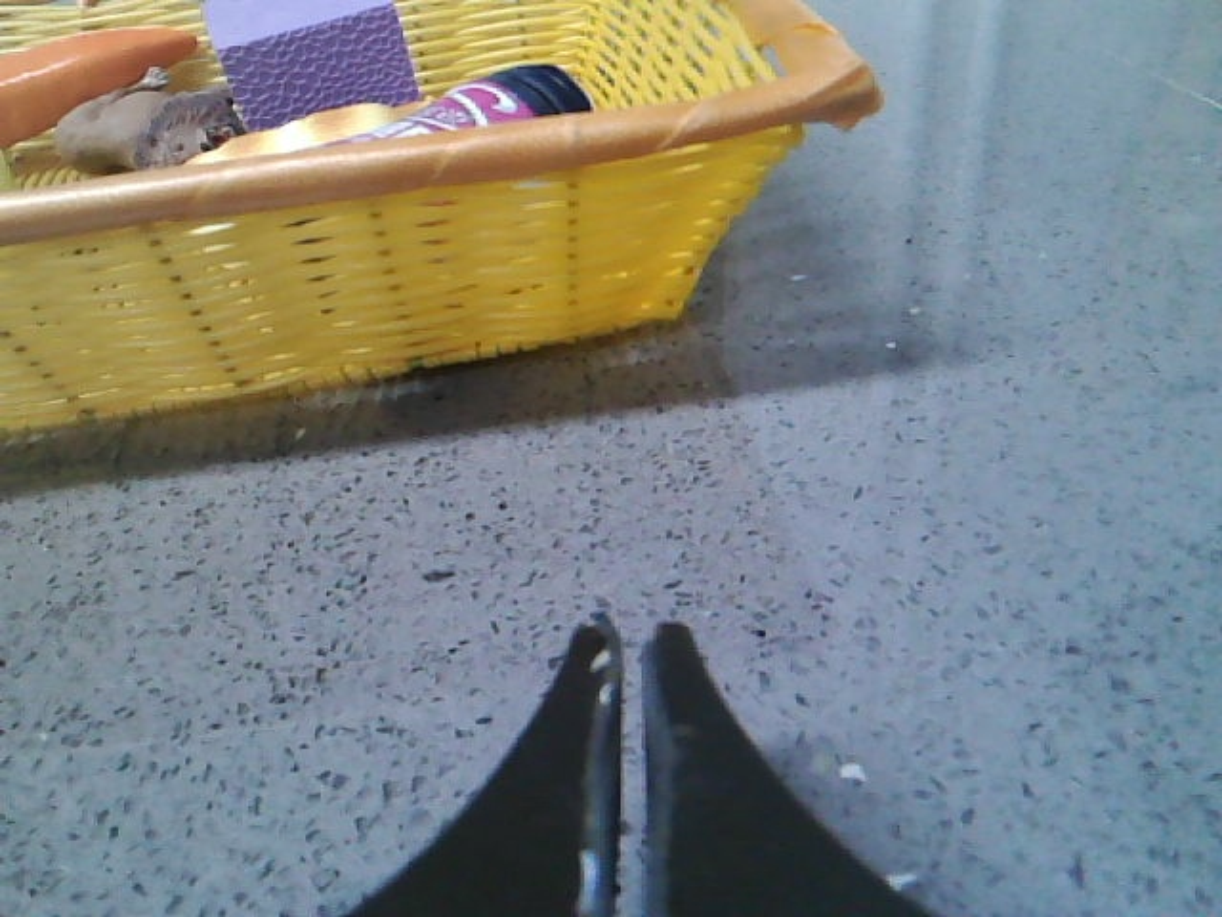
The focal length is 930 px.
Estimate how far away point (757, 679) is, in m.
0.17
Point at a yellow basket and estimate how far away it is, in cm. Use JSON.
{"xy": [188, 285], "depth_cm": 19.2}
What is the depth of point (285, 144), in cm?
27.1
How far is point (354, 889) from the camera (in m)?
0.14
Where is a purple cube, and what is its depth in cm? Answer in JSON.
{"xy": [298, 58], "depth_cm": 30.4}
